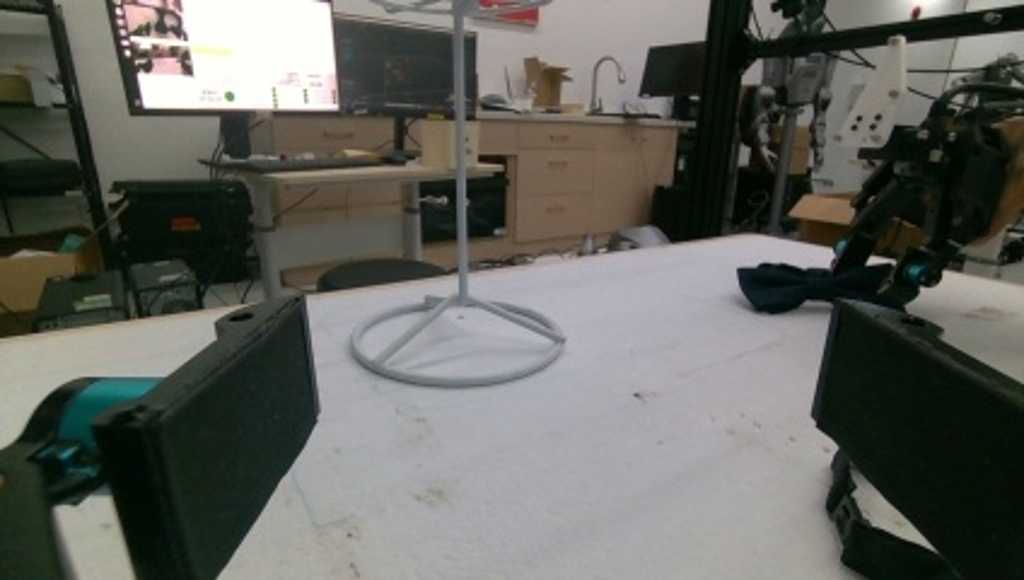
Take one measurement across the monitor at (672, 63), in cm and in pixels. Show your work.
Actual span ≈ 30.7 cm
Edges: (672, 44), (672, 95)
Span in pixels = 95 − 44 = 51 px
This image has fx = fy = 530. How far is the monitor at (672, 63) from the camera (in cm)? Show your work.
Depth = focal length × actual span / span in pixels = 530 × 30.7 / 51 = 319.0 cm
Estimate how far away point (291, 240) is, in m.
1.757
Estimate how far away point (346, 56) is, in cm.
174.3
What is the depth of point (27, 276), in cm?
181.1
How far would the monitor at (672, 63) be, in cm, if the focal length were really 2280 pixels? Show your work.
Depth = focal length × actual span / span in pixels = 2280 × 30.7 / 51 = 1372.5 cm
